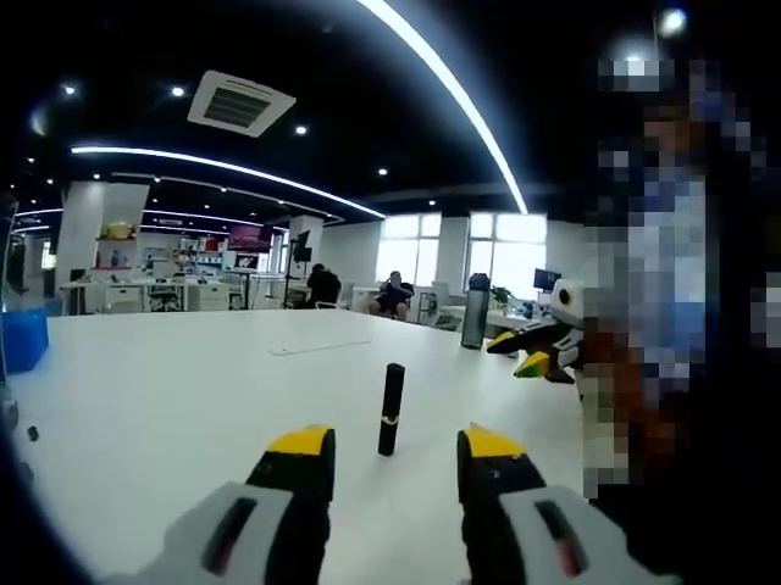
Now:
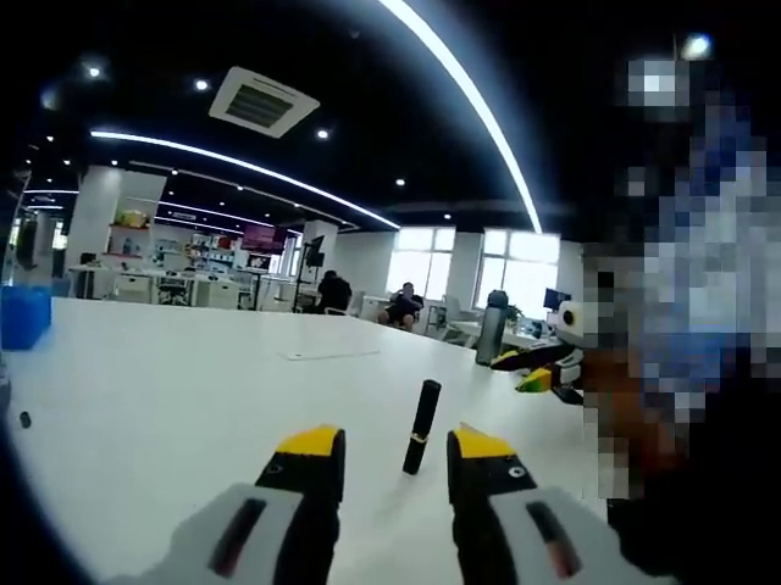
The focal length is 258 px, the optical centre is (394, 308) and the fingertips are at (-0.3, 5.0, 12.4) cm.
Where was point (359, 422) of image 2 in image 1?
[349, 411]
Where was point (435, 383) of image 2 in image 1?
[399, 366]
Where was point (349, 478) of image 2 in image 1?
[338, 475]
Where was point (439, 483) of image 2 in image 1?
[424, 470]
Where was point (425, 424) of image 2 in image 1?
[396, 407]
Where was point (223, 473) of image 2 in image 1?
[215, 470]
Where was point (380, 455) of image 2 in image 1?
[368, 443]
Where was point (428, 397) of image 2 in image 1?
[396, 381]
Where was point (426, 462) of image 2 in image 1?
[400, 443]
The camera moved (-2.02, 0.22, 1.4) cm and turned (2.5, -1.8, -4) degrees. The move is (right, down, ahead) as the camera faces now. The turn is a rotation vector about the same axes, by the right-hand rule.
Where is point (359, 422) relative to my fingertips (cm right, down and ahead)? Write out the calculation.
In image 1: (349, 411)
Lens distortion: too large to triangulate
Estimated depth: about 31.6 cm
Right of the camera: about -4.7 cm
Down from the camera: about 15.2 cm
From the fingertips = (right, down, depth) - fingertips = (-4.7, 15.2, 31.6) - (-0.3, 5.0, 12.4) = (-4.4, 10.2, 19.2) cm
Between the fingers? no
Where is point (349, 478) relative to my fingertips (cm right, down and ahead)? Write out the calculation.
In image 1: (338, 475)
Lens distortion: too large to triangulate
Estimated depth: about 20.0 cm
Right of the camera: about -4.2 cm
Down from the camera: about 15.9 cm
From the fingertips = (right, down, depth) - fingertips = (-4.2, 15.9, 20.0) - (-0.3, 5.0, 12.4) = (-3.9, 10.9, 7.6) cm
Between the fingers? no
